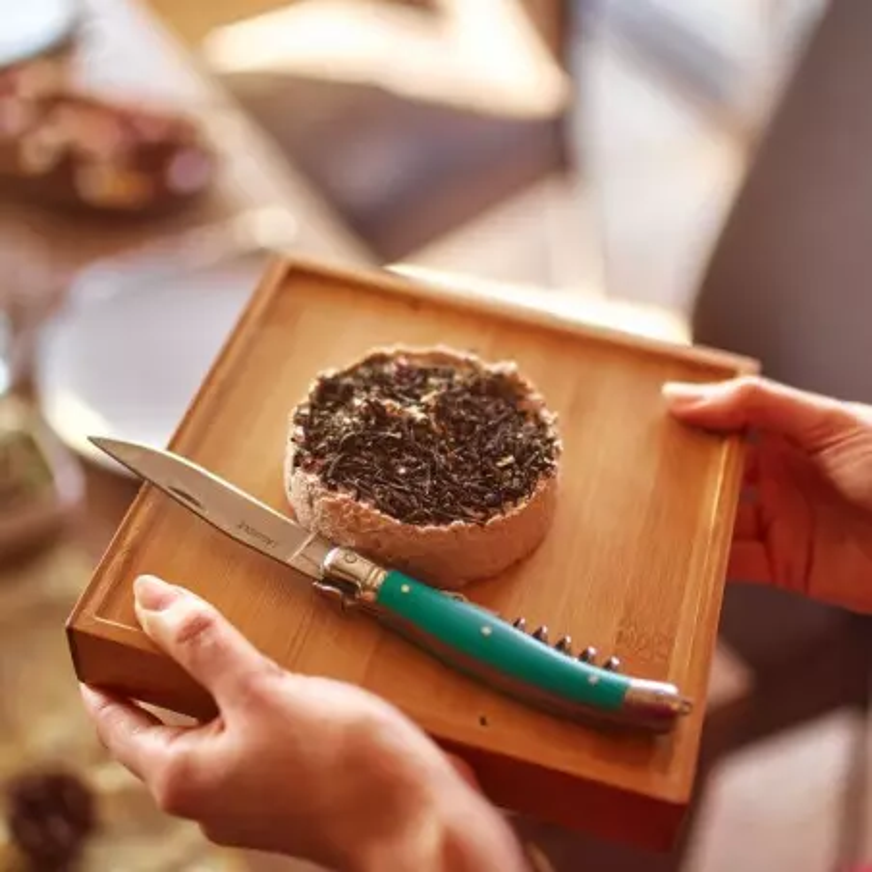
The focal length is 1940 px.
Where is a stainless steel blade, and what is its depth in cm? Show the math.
Position in the image: (222, 504)
Edge pixels: (93, 436), (321, 562)
Span in the image = sqrt((321 - 93)^2 + (562 - 436)^2) = 260 px
Physical span: about 9.2 cm
Depth = focal length * physical span / span in the image = 1940 * 9.2 / 260 = 68.6 cm
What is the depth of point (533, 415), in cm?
71.7
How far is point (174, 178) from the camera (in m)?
0.986
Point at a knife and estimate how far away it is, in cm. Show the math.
Position in the image: (415, 604)
Edge pixels: (97, 442), (670, 726)
Span in the image = sqrt((670 - 97)^2 + (726 - 442)^2) = 640 px
Physical span: about 21.4 cm
Depth = focal length * physical span / span in the image = 1940 * 21.4 / 640 = 64.9 cm
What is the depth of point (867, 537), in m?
0.845
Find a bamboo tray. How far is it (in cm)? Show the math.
Position in the image: (566, 587)
Edge pixels: (143, 489), (716, 610)
Span in the image = sqrt((716 - 143)^2 + (610 - 489)^2) = 586 px
Physical span: about 21.1 cm
Depth = focal length * physical span / span in the image = 1940 * 21.1 / 586 = 69.9 cm
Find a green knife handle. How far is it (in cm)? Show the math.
Position in the image: (498, 651)
Edge pixels: (377, 593), (622, 708)
Span in the image = sqrt((622 - 377)^2 + (708 - 593)^2) = 271 px
Physical span: about 9.0 cm
Depth = focal length * physical span / span in the image = 1940 * 9.0 / 271 = 64.4 cm
